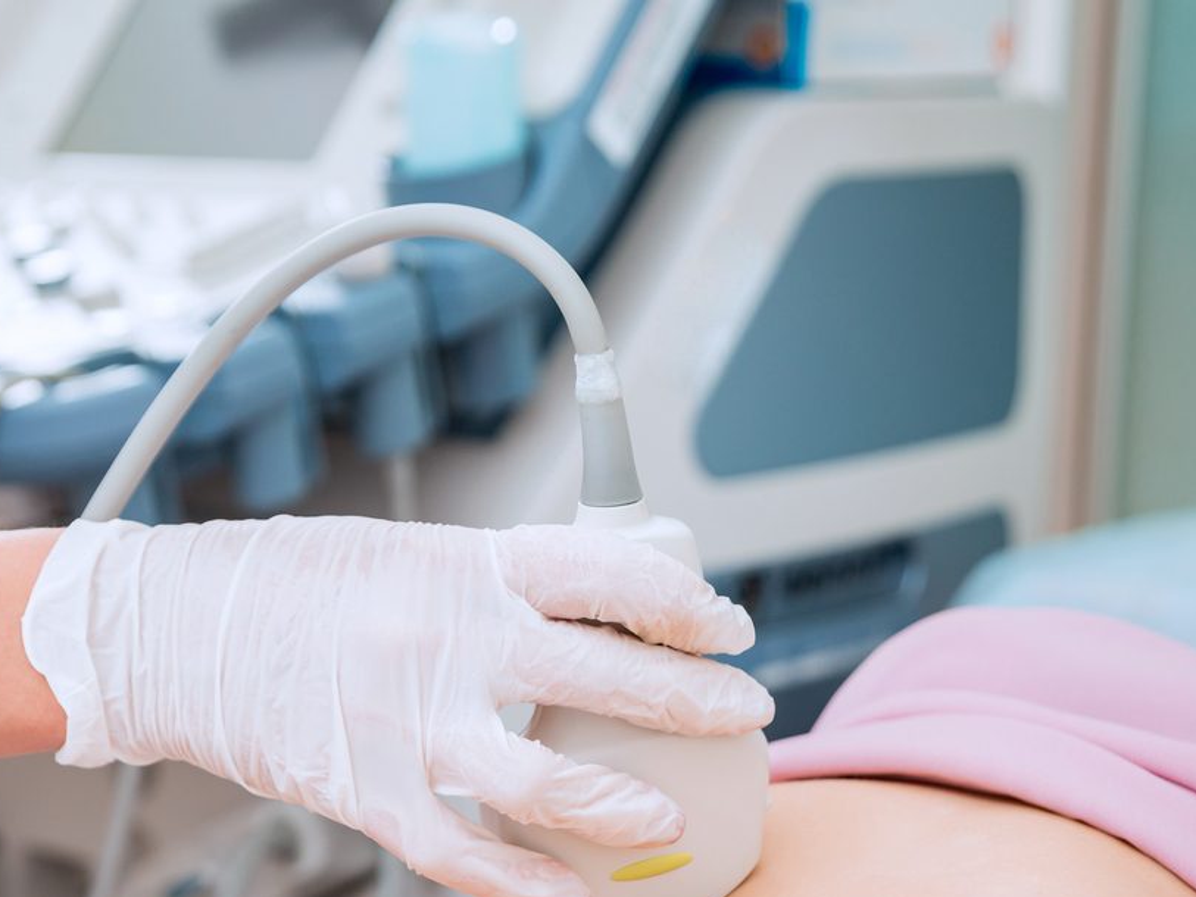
Measured in 3D, the distance from the dark gray machine panel @ (878, 327) to the white latex glove @ (389, 672) is 59.3cm.
In this image, the depth of the white latex glove @ (389, 672) is roughly 68.2cm.
The Euclidean distance from the spot at pixel (293, 365) to the spot at pixel (778, 337) measures 30.5cm.
The spot at pixel (311, 43) and the spot at pixel (979, 421) are 41.4cm apart.
The picture puts the spot at pixel (778, 337) at a depth of 115.6cm.
The distance between the camera and the dark gray machine panel @ (878, 327) comes out to 120.4cm.
The picture puts the spot at pixel (293, 365) at a depth of 94.7cm.
The camera is separated from the spot at pixel (979, 421) by 128.9cm.
